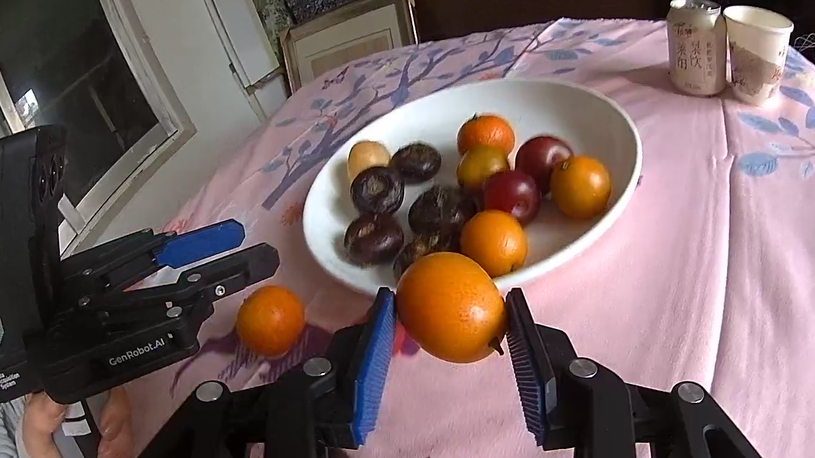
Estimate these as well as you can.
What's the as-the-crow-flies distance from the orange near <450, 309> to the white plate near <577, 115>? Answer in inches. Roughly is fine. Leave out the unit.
10
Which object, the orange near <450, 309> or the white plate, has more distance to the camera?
white plate
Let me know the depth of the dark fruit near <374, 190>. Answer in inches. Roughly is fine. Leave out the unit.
11
